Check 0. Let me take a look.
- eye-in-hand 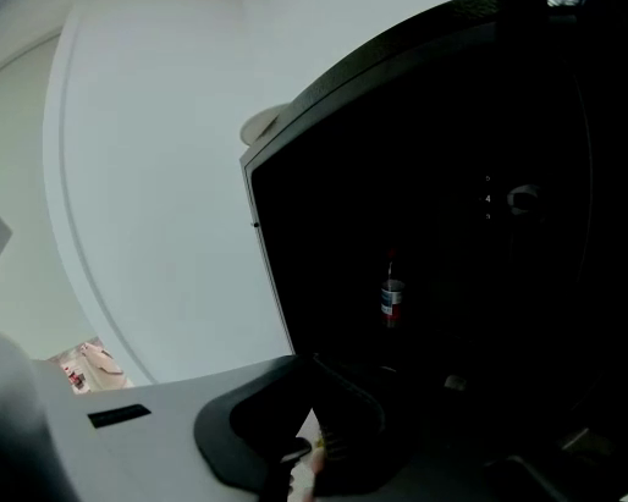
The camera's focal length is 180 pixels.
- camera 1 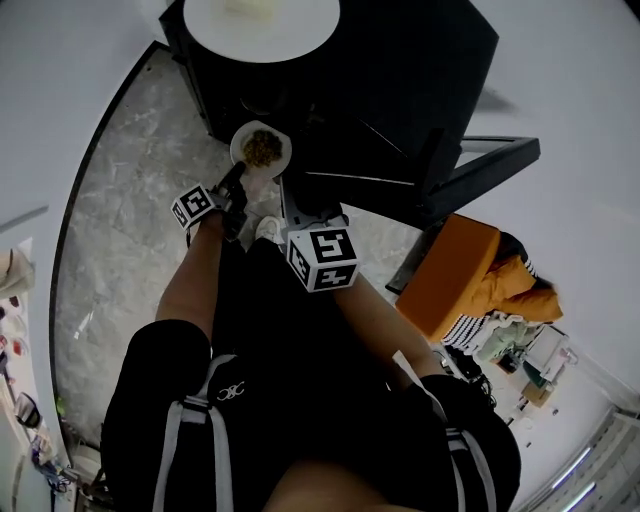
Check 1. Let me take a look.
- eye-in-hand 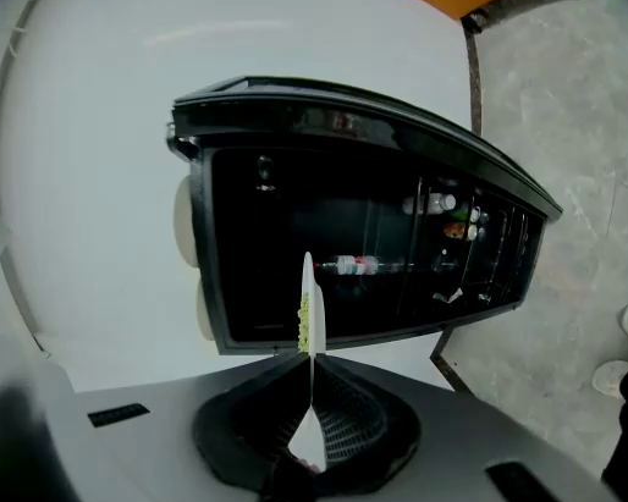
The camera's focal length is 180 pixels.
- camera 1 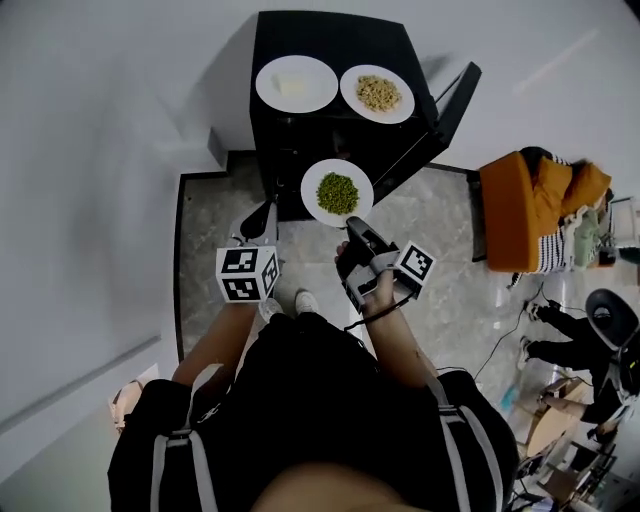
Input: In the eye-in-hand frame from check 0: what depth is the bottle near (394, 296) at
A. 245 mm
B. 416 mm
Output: B
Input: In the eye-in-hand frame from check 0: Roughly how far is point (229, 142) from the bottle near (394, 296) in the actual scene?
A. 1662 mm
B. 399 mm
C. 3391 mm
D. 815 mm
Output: D
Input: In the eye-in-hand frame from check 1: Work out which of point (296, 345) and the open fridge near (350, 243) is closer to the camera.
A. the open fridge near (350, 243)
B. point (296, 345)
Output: B
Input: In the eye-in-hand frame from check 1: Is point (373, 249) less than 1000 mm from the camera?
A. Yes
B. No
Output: A
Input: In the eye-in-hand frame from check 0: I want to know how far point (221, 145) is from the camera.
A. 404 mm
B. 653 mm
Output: B
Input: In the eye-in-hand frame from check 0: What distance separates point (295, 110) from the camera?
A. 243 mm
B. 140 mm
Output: B
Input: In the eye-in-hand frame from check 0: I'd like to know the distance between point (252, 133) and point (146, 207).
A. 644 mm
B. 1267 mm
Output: A
